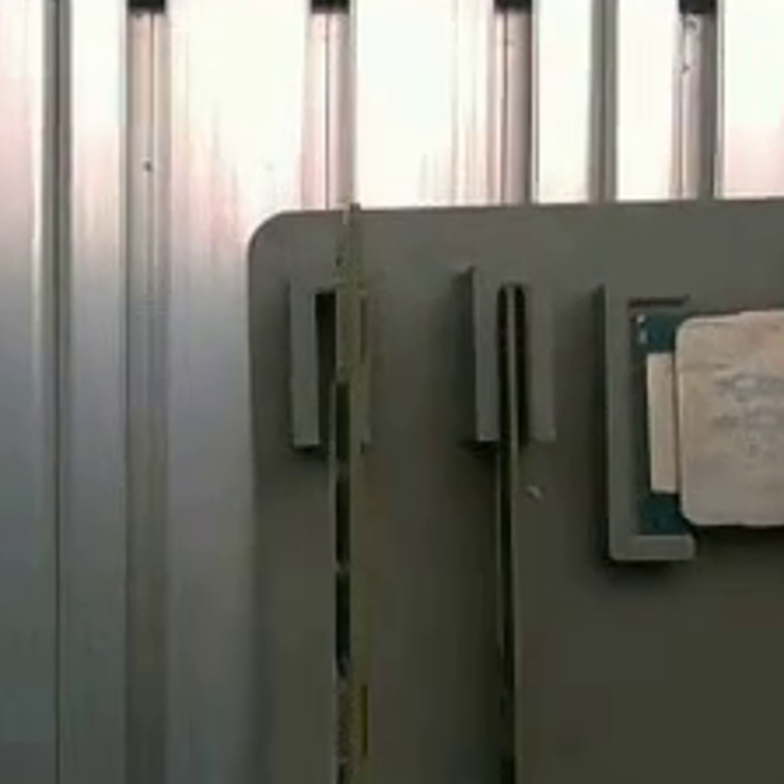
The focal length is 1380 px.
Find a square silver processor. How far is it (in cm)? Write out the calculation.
Position in the image: (771, 400)
Opposite edges: (766, 314), (775, 527)
Apparent size = √((775 − 766)² + (527 − 314)²) = 213 px
True size ≈ 4.3 cm
Distance = focal length × true size ÷ apparent size = 1380 × 4.3 ÷ 213 = 27.9 cm
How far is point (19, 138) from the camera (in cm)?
30.2
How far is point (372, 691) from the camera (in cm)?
29.6
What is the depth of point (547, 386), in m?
0.27
